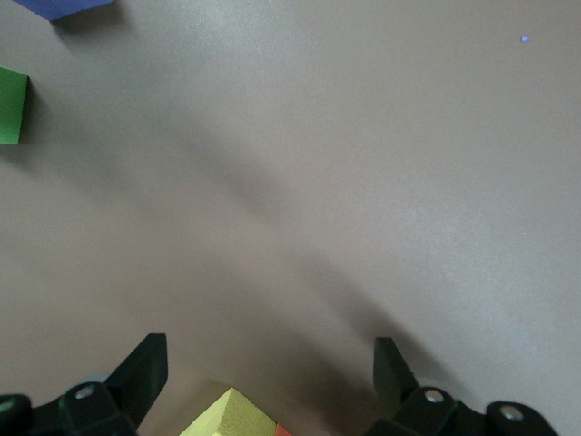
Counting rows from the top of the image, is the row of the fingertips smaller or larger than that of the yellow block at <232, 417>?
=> smaller
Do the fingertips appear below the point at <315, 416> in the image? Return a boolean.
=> false
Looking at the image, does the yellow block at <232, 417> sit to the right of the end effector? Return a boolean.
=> false
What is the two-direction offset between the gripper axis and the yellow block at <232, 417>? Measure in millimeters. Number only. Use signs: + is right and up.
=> [-44, -125]
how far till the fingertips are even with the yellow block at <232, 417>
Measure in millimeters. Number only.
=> 138
